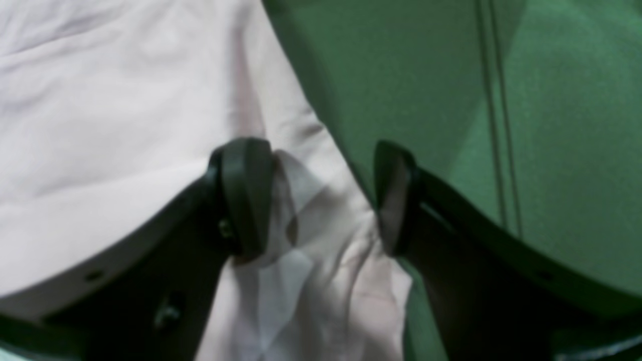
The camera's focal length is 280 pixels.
depth separation point (234, 341) to point (598, 73) (millimetres): 34
point (455, 172) distance from viewpoint (millimetres): 122
spatial distance point (38, 184) to point (455, 172) (millimetres): 176
depth at point (312, 174) (millimetres): 117
direct distance point (598, 73)–point (234, 341) (millimetres): 210
closest to lens, point (199, 233) or point (38, 184): point (199, 233)
